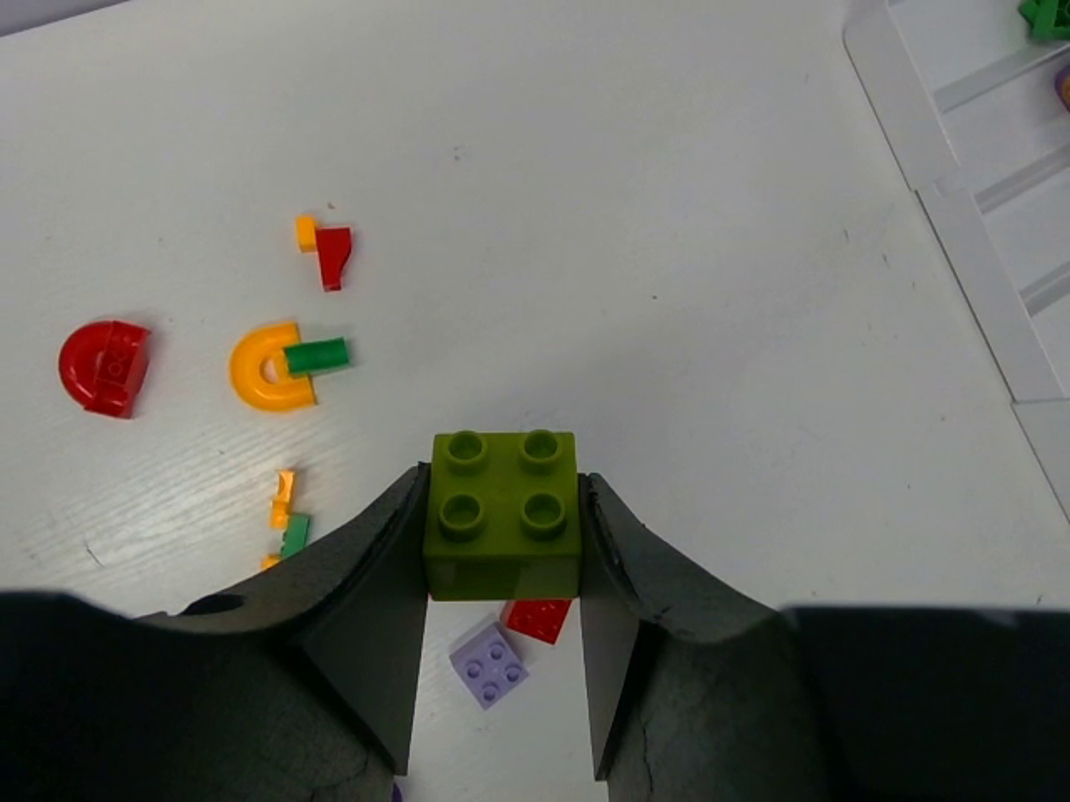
- To get to the orange arch, must the olive-green brick at (504,532) move right or left in the picture?
= left
- To get the lilac brick at (489,664) over to the orange arch, would it have to go right or left in the image?
= left
- From the camera's point of view, does the olive-green brick at (504,532) need to move closer or farther to get to the lilac brick at (489,664)?
= farther
- In the robot's view, is the lilac brick at (489,664) wider than 0.82 inches? Reply YES or NO.
= YES
- Seen from the camera, does the orange arch appear closer or farther than the olive-green brick at (504,532)?
= farther
- To place the lilac brick at (489,664) at the olive-green brick at (504,532), would a person move it down or up in the picture?
= up
